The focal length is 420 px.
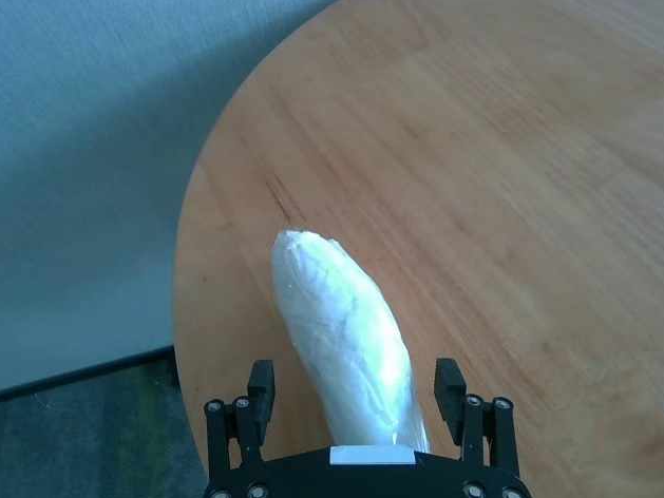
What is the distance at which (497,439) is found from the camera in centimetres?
12.2

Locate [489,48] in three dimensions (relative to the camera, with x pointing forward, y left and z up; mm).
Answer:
(317, -120, 154)

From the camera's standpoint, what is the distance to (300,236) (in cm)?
18.9

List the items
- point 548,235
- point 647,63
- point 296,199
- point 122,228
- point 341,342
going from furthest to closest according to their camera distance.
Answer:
point 122,228
point 647,63
point 296,199
point 548,235
point 341,342

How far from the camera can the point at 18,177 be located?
487 millimetres

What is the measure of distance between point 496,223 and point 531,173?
0.04m

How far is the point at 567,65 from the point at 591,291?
0.18 metres

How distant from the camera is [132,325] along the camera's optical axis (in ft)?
2.69

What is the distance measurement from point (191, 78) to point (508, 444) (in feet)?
1.46

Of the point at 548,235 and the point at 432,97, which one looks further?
the point at 432,97

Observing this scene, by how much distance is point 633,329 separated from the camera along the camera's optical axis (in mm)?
200

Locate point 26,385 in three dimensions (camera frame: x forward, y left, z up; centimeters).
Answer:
(94.4, 70.9, -31.8)

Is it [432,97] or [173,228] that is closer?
[432,97]

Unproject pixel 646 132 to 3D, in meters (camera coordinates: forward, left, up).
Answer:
(0.259, -0.196, 0.073)

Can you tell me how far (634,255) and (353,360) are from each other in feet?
0.55

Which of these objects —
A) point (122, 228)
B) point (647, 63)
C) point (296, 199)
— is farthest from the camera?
point (122, 228)

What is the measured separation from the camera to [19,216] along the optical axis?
1.756 feet

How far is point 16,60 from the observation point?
0.38 m

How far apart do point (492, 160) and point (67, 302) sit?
72.9 cm

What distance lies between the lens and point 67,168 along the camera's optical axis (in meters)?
0.49

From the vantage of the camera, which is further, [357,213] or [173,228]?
[173,228]

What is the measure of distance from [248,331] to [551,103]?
24.8 cm

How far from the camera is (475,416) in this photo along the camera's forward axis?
12.9 cm
